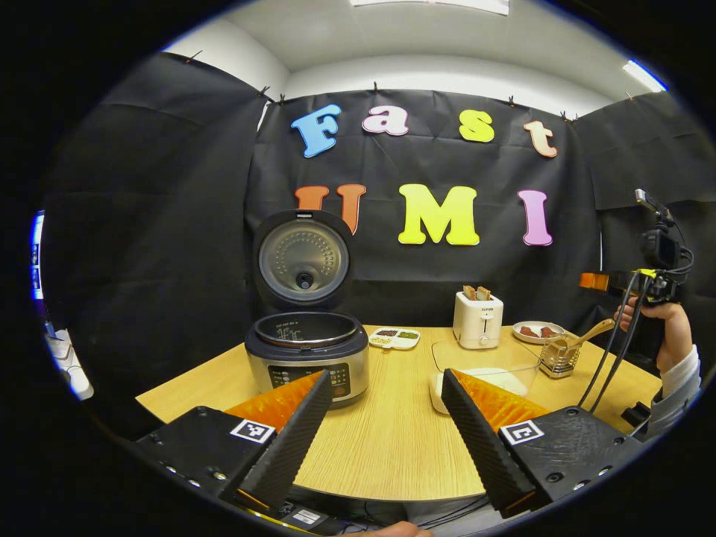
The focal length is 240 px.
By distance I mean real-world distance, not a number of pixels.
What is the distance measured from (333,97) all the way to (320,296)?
1286 millimetres

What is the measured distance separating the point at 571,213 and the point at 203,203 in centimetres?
174.0

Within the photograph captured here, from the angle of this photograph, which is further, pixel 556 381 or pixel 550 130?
pixel 550 130

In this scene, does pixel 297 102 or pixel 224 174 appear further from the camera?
pixel 297 102

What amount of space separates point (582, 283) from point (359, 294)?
84.0cm

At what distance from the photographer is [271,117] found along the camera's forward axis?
1.047 m

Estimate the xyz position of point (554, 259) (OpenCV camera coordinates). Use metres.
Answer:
(0.910, -0.054, 0.832)

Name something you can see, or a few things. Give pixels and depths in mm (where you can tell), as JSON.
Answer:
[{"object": "white dish", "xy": [488, 377]}, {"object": "plate", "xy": [536, 328], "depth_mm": 679}, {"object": "small divided dish", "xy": [394, 338], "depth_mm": 729}, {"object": "rice cooker", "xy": [307, 359], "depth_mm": 333}, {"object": "white toaster", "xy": [477, 319], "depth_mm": 586}, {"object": "holder", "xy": [559, 359], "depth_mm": 353}]

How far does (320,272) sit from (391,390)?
1.071 ft

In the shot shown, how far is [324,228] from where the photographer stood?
1.615ft

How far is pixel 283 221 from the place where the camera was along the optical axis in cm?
48.2

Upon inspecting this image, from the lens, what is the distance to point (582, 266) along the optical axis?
0.779 metres

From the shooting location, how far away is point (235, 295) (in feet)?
3.284

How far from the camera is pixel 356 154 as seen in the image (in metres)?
1.021

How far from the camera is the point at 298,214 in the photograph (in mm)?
479

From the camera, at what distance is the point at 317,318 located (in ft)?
1.721

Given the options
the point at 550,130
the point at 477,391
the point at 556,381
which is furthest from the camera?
the point at 550,130

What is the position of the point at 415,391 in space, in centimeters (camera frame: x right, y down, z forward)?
(10.7, 28.9, 42.1)
